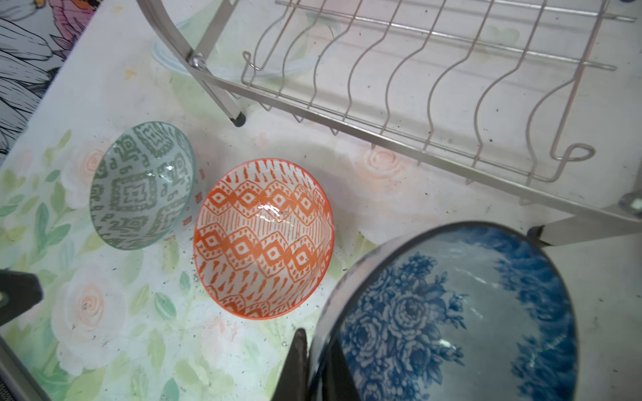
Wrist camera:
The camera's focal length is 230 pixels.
Report the depth value at the spot at (126, 197). I need it in inches. Tell me briefly.
Approximately 9.6 inches.
Please identify which of the spot at (47, 29) and the spot at (144, 326) is nearest the camera. Answer in a sentence.
Pretty sure it's the spot at (144, 326).
From the camera's point of view, is the spot at (55, 198) or the spot at (290, 66) farther away? Answer in a sentence.
I think the spot at (55, 198).
